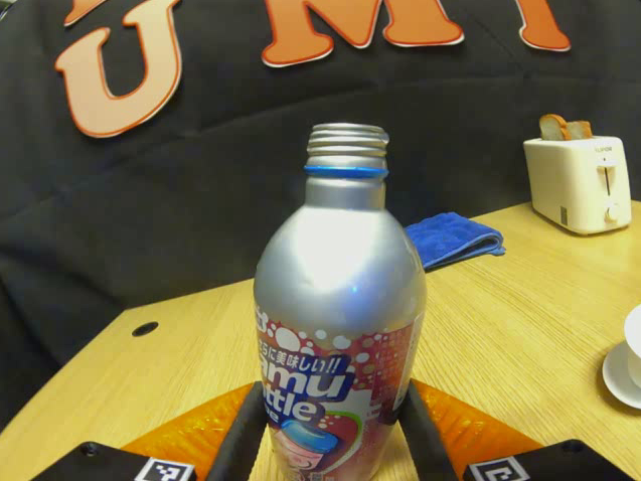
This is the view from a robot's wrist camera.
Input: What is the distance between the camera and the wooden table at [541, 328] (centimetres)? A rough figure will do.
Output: Around 22 centimetres.
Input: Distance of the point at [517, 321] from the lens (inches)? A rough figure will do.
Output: Around 10 inches.
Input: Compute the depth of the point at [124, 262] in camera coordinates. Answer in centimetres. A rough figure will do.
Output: Around 54 centimetres.
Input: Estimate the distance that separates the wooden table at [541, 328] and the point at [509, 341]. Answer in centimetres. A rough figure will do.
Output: Around 4 centimetres.
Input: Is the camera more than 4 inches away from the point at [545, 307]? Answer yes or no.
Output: Yes.
